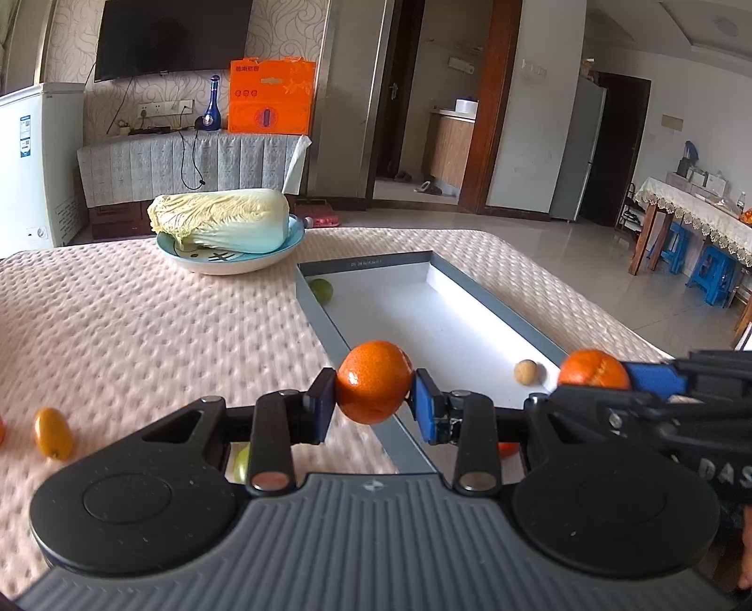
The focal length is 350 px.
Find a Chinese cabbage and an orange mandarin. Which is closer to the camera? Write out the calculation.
Chinese cabbage: pixel (221, 226), depth ≈ 40.1 cm
Orange mandarin: pixel (374, 381), depth ≈ 13.7 cm
Comparison: 13.7 < 40.1
Answer: orange mandarin
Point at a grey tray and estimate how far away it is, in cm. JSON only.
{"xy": [329, 325], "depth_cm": 27.9}
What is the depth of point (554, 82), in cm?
227.3
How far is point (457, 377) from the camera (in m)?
0.29
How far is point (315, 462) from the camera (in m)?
0.21
